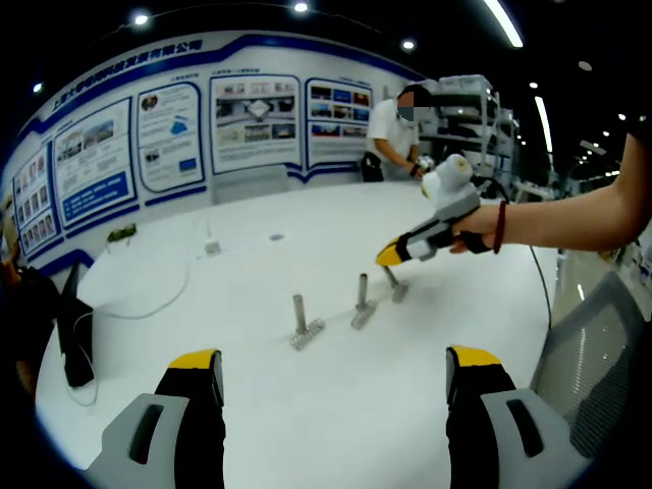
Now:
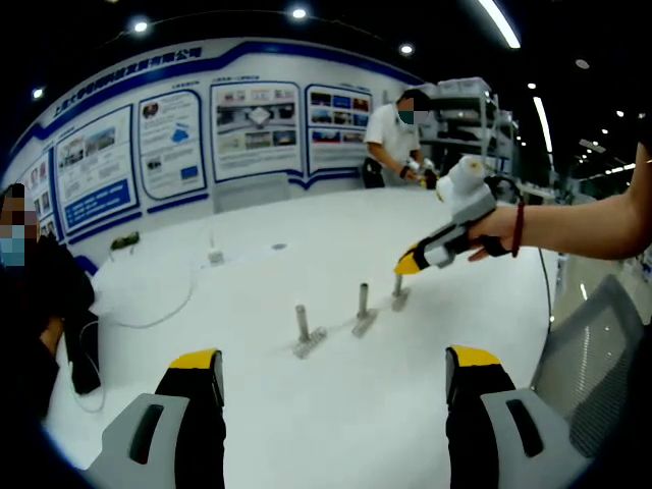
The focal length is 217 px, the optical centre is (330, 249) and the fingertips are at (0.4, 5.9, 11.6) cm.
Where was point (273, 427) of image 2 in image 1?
[270, 422]
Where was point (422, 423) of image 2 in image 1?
[422, 419]
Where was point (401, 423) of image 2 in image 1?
[401, 418]
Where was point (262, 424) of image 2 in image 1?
[259, 419]
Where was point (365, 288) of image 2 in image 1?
[364, 279]
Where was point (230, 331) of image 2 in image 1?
[227, 321]
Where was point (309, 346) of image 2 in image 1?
[306, 338]
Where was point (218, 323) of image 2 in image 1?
[214, 313]
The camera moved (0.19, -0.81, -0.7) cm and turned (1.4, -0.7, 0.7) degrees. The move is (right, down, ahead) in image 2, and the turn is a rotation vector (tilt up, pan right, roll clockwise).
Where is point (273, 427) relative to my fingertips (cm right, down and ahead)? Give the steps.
Match in image 1: (270, 422)
Lens distortion: too large to triangulate
Depth ≈ 15.9 cm
Right of the camera ≈ -5.8 cm
Down from the camera ≈ 18.0 cm
From the fingertips = (right, down, depth) - fingertips = (-5.8, 18.0, 15.9) - (0.4, 5.9, 11.6) = (-6.2, 12.1, 4.3) cm
Between the fingers? no
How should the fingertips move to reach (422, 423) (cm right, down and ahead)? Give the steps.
Match in image 1: (422, 419)
Lens distortion: too large to triangulate
Depth ≈ 15.3 cm
Right of the camera ≈ 9.4 cm
Down from the camera ≈ 17.7 cm
From the fingertips = (right, down, depth) - fingertips = (9.4, 17.7, 15.3) - (0.4, 5.9, 11.6) = (9.0, 11.8, 3.7) cm
Between the fingers? no
